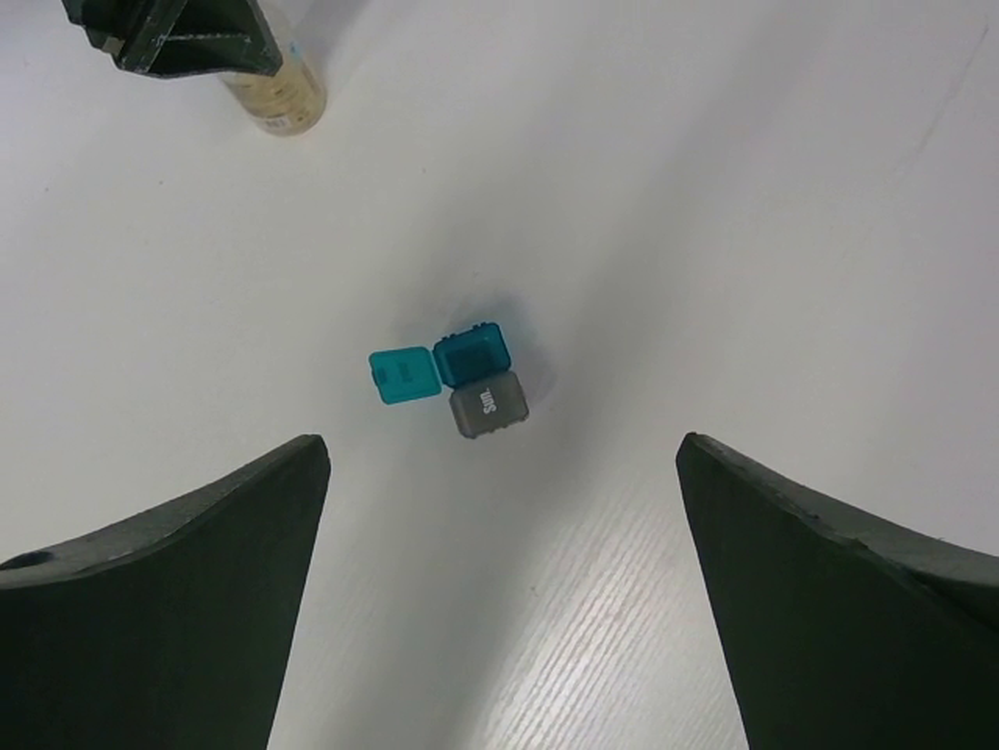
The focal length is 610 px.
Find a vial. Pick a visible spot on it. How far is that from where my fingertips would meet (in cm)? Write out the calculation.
Where the fingertips would meet: at (501, 448), depth: about 14.9 cm
Vial: at (281, 97), depth: about 34.5 cm
Forward = object depth - fingertip depth = 34.5 - 14.9 = 19.6 cm
Right of the fingertips: about -12.7 cm
Down from the fingertips: about -17.7 cm
Straight-line distance = sqrt(forward^2 + right^2 + down^2) = sqrt(19.6^2 + (-12.7)^2 + (-17.7)^2) = 29.3 cm
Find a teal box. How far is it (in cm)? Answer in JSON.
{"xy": [473, 358], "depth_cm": 33.8}
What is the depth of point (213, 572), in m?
0.09
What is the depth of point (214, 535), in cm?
9.4
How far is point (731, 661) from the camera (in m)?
0.12
